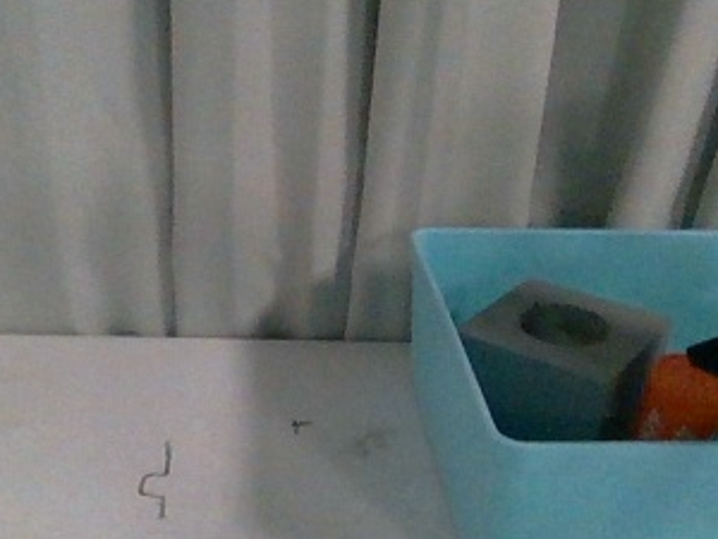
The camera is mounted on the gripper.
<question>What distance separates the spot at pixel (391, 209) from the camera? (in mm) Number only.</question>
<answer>628</answer>
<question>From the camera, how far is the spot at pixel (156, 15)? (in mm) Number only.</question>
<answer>560</answer>
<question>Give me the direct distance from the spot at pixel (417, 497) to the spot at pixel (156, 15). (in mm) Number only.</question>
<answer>312</answer>
